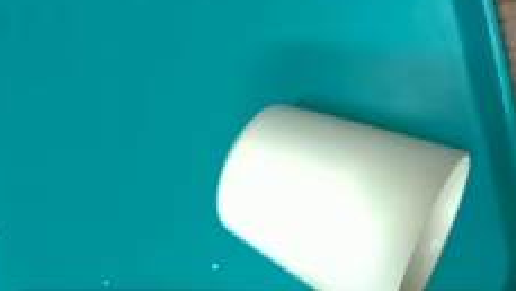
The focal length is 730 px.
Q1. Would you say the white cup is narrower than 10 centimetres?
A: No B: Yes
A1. B: Yes

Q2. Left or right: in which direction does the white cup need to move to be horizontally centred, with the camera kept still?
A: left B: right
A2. A: left

